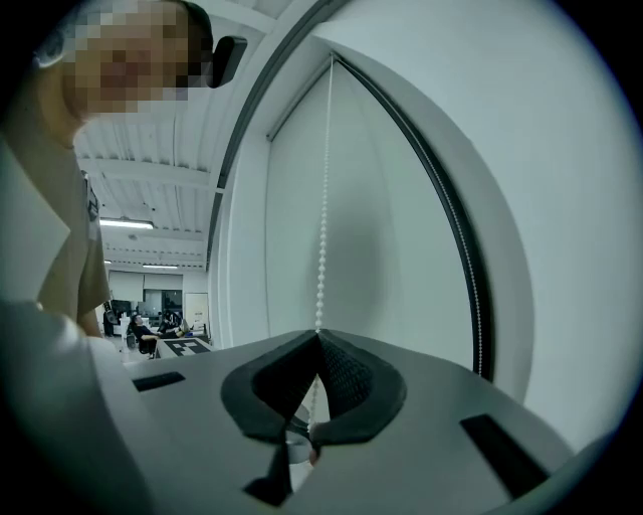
What's the depth to the spot at (193, 246), in centimetres? Answer: ~357.0 centimetres
What's the distance from my viewpoint to the spot at (269, 159), in centimetres? Answer: ~96.6 centimetres
The spot at (266, 254) is how far from the camera, in centimetres? Answer: ~77.1 centimetres
